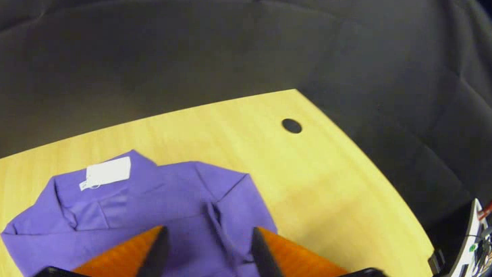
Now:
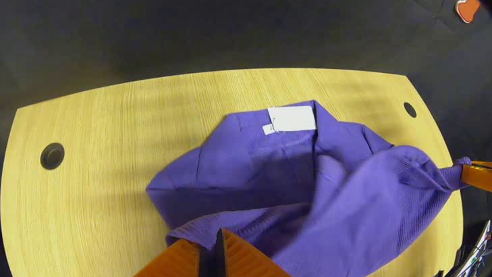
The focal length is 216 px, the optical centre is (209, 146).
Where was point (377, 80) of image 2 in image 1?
[237, 106]
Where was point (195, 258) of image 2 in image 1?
on the gripper
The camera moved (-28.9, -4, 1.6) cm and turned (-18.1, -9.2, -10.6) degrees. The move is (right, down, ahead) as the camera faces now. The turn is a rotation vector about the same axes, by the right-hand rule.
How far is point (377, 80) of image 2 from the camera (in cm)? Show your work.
In image 1: (237, 106)
Lens distortion: too large to triangulate
Depth by eye ~ 44.9 cm
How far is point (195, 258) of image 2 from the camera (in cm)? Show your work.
In image 1: it moves with the camera, so can't triangulate
Depth by eye ~ 10.6 cm
